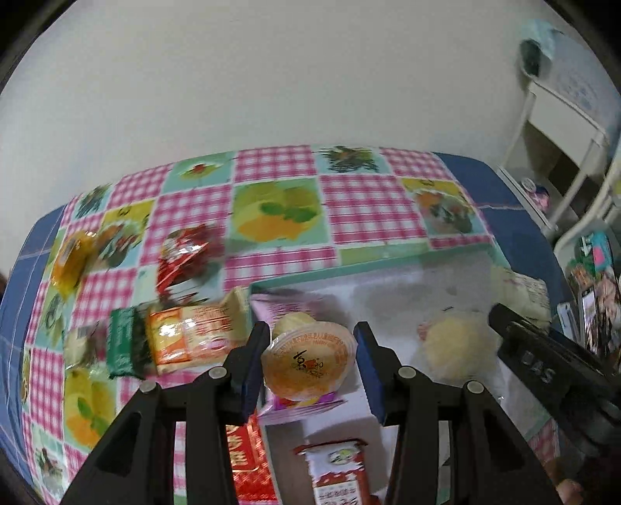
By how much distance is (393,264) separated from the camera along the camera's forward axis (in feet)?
0.738

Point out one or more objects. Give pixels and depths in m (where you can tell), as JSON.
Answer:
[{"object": "yellow bun", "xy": [453, 349], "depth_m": 0.156}, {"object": "green packet", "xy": [122, 345], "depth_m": 0.166}, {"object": "purple packet", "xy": [287, 306]}, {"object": "orange jelly cup", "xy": [308, 363], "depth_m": 0.099}, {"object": "orange packet", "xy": [193, 337], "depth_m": 0.169}, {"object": "red flat packet", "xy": [248, 466], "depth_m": 0.132}]

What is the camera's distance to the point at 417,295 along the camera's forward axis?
0.740ft

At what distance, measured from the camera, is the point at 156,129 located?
28.5 cm

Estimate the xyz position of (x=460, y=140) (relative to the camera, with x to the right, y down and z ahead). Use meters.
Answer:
(0.320, -0.267, 0.378)

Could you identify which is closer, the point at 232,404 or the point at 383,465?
the point at 232,404

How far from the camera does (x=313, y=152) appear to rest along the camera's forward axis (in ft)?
1.155

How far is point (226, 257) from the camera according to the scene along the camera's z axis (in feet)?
0.823

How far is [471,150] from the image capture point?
396 millimetres

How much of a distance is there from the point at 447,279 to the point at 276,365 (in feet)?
0.721

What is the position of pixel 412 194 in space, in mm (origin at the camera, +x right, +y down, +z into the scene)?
(148, -104, 310)

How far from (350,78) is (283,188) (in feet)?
0.695

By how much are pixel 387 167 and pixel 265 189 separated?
0.638 feet

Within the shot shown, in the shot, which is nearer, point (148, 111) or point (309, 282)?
point (309, 282)

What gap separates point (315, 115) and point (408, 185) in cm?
18.4

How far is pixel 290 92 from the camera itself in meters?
0.290

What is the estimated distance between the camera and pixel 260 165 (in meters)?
0.332

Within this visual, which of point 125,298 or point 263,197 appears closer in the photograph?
point 125,298
